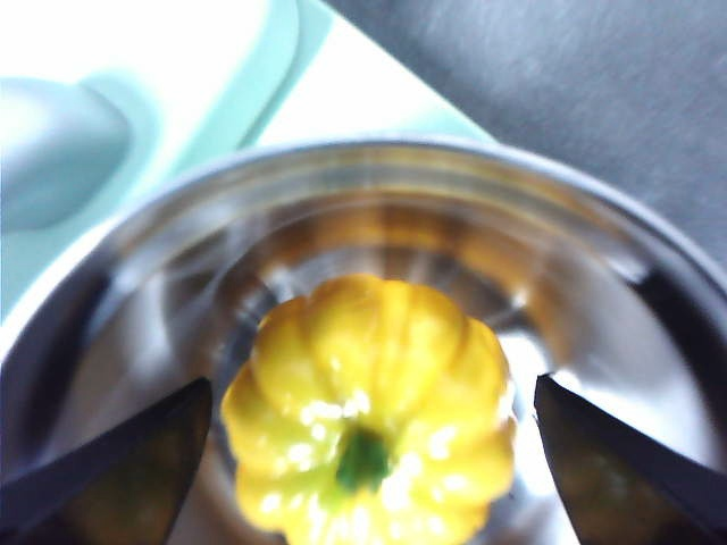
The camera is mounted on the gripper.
camera depth of the small steamer @ <375, 181>: 3.5 in
less depth (the pumpkin @ <370, 414> vs the spot at <409, 151>): the spot at <409, 151>
the spot at <108, 288> depth (from camera): 3.9 in
